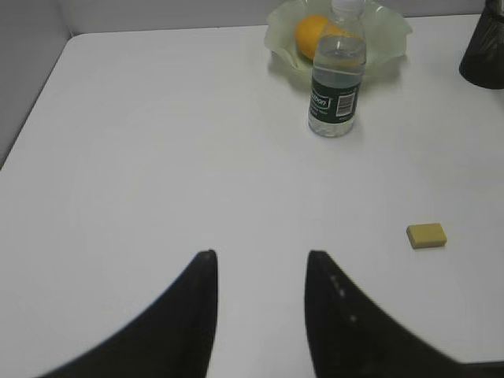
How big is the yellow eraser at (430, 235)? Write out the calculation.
Real size ~ 3.4 cm
Edge pixels: (409, 237), (444, 234)
Size in pixels = sqrt((444 - 409)**2 + (237 - 234)**2) = 35 px
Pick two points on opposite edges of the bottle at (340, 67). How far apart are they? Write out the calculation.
Real size ~ 5.6 cm
Edge pixels: (313, 63), (363, 72)
Size in pixels = sqrt((363 - 313)**2 + (72 - 63)**2) = 51 px
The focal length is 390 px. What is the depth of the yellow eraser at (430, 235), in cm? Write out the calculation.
Depth = focal length * real size / size in pixels = 390 * 3.4 / 35 = 37.9 cm
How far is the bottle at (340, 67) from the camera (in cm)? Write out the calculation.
Depth = focal length * real size / size in pixels = 390 * 5.6 / 51 = 42.8 cm
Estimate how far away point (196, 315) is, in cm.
8.8
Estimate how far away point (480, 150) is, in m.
0.472
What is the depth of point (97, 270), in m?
0.383
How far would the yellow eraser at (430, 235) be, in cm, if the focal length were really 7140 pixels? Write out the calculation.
Depth = focal length * real size / size in pixels = 7140 * 3.4 / 35 = 693.6 cm
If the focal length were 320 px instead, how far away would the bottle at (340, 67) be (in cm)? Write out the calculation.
Depth = focal length * real size / size in pixels = 320 * 5.6 / 51 = 35.1 cm
